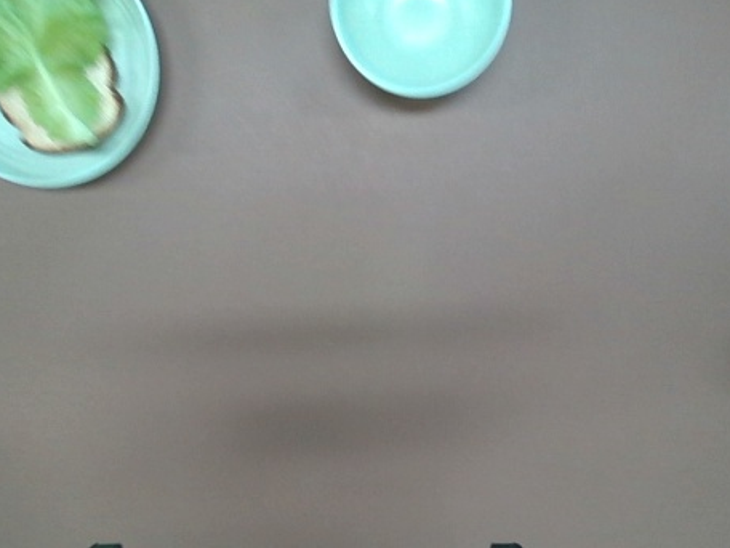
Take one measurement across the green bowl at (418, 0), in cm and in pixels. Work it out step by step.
Actual size ~ 14.0 cm
Opposite edges: (330, 15), (511, 15)
Apparent size = 511 - 330 = 181 px
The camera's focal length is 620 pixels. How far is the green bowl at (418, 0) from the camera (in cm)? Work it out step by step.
Depth = focal length * actual size / apparent size = 620 * 14.0 / 181 = 48.0 cm
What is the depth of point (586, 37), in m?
0.52
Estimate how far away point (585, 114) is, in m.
0.53
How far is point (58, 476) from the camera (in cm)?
60.4
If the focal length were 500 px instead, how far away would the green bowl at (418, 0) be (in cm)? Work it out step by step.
Depth = focal length * actual size / apparent size = 500 * 14.0 / 181 = 38.7 cm
